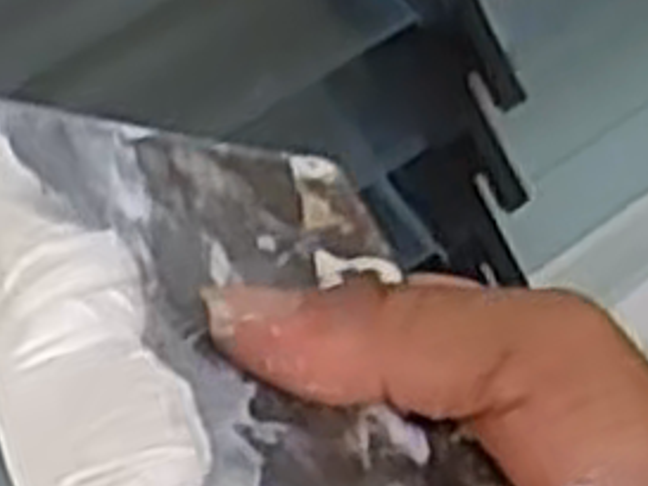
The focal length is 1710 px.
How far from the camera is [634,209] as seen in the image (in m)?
1.08

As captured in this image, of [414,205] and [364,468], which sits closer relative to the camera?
[364,468]

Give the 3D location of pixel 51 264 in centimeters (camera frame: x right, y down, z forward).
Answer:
(-4.2, 0.3, 27.3)

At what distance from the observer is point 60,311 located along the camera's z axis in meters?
0.27

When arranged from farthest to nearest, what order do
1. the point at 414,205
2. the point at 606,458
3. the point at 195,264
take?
1. the point at 414,205
2. the point at 195,264
3. the point at 606,458

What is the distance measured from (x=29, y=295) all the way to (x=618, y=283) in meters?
0.85

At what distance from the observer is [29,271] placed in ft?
0.89

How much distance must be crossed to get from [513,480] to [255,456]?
0.05m

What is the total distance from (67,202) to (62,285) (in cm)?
5.6

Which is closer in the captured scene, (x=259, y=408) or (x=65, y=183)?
(x=259, y=408)

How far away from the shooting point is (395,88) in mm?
855

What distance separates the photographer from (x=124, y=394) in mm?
255

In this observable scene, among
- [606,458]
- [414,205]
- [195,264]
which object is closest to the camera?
[606,458]

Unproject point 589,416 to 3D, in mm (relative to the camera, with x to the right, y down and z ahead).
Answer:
(45, 30, 289)

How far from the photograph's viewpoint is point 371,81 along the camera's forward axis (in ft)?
2.82

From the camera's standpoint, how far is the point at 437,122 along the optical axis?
858 millimetres

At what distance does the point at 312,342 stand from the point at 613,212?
2.544 ft

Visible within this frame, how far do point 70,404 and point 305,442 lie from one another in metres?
0.05

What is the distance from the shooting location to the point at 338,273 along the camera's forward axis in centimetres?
33.7

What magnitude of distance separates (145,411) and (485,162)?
642 millimetres

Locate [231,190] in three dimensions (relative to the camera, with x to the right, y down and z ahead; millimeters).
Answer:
(-18, -11, 347)

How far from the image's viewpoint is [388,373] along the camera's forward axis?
0.30 meters

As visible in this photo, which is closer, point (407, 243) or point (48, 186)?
point (48, 186)
